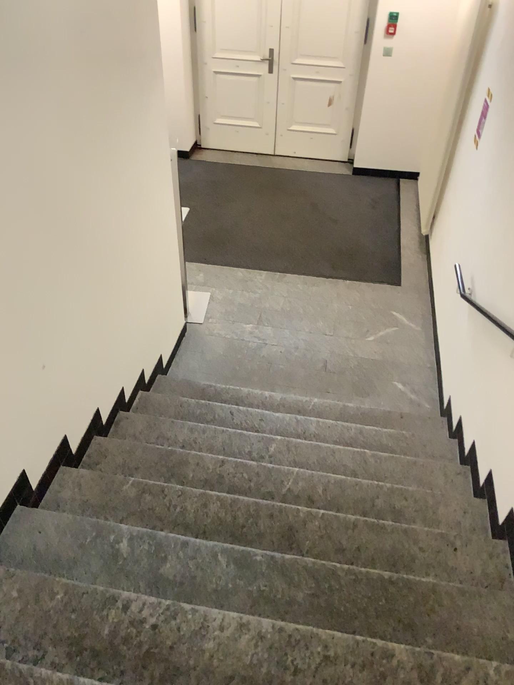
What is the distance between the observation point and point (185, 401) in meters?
3.46

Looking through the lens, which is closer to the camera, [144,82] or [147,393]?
[144,82]

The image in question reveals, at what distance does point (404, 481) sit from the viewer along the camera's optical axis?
2762mm

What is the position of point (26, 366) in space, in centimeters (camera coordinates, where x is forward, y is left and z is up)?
(213, 86, -12)

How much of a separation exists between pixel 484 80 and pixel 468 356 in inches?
74.8

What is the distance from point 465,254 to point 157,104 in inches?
79.4

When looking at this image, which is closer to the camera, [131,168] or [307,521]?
[307,521]

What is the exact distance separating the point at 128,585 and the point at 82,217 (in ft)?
4.83

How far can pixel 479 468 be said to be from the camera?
2779mm

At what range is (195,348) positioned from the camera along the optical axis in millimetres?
4238

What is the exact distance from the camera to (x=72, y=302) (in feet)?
7.98

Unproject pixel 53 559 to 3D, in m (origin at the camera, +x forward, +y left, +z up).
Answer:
(1.98, 0.71, -0.78)

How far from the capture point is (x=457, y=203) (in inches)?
151

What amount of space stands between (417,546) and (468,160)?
2.62m

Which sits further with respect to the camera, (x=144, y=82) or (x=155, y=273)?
(x=155, y=273)

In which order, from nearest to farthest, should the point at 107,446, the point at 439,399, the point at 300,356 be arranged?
1. the point at 107,446
2. the point at 439,399
3. the point at 300,356

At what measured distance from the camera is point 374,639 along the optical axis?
1731 millimetres

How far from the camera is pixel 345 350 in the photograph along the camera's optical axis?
14.0ft

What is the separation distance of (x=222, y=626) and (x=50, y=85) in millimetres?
1903

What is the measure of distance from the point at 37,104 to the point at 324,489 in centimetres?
197

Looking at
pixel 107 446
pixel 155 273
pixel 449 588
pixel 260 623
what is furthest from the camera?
pixel 155 273

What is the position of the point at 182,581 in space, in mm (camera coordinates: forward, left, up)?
(1974, 257, -853)

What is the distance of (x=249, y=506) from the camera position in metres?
2.43
